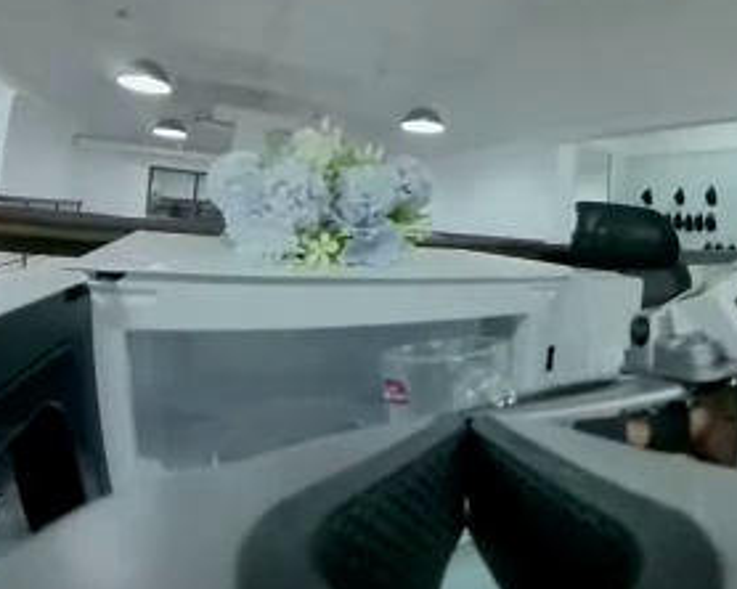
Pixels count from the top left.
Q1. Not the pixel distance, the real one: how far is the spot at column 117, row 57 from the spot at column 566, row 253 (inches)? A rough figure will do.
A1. Roughly 213 inches.

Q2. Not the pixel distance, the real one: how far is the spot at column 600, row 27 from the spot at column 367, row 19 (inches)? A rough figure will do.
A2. Roughly 100 inches.

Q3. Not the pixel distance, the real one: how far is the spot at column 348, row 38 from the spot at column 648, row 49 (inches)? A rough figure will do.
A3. Roughly 132 inches.

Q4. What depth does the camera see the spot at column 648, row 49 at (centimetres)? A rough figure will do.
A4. 261 centimetres from the camera.

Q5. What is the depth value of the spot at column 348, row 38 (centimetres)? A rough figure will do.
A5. The camera is 416 centimetres from the spot at column 348, row 38.

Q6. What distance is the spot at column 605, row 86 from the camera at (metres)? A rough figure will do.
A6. 3.09 metres.

